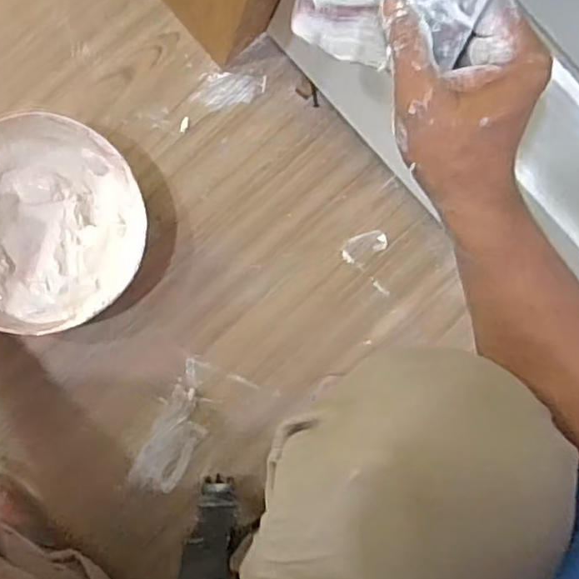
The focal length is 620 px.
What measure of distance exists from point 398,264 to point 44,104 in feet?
1.399

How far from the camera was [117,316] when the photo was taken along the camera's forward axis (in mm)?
650

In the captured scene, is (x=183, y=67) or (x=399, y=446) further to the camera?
(x=183, y=67)

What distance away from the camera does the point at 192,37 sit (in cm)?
65.4

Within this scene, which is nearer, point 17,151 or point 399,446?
point 399,446

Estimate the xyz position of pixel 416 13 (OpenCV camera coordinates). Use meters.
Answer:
(0.067, -0.149, 0.333)

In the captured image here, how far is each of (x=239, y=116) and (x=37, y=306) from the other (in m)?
0.296

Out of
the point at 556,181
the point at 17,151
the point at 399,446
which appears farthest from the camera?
the point at 17,151

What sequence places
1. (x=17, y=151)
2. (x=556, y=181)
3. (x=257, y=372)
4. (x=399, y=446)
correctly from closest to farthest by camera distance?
(x=399, y=446), (x=556, y=181), (x=17, y=151), (x=257, y=372)

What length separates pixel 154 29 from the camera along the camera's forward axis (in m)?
0.645

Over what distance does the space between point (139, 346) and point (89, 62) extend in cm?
31.3

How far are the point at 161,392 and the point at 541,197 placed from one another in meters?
0.409

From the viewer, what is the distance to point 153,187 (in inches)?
25.62

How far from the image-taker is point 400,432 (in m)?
0.308

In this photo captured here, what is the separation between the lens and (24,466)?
2.027 feet

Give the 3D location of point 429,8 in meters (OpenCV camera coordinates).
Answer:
(0.074, -0.152, 0.333)

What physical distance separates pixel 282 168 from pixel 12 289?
1.028 ft

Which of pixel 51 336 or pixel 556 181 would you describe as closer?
pixel 556 181

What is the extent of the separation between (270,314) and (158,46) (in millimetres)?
318

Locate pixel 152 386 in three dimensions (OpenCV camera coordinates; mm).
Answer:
(-149, 101, 660)

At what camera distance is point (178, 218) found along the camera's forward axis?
2.162 ft

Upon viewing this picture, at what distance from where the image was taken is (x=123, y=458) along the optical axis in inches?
25.57

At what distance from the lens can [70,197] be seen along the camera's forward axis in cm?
61.6
